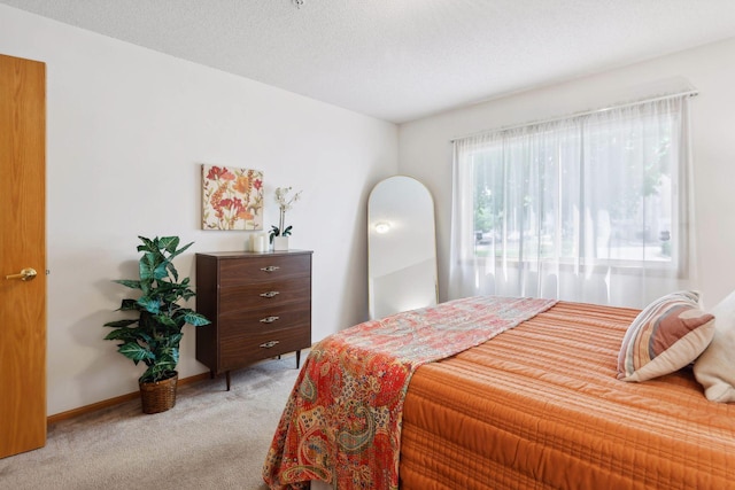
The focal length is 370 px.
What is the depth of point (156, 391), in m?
2.426
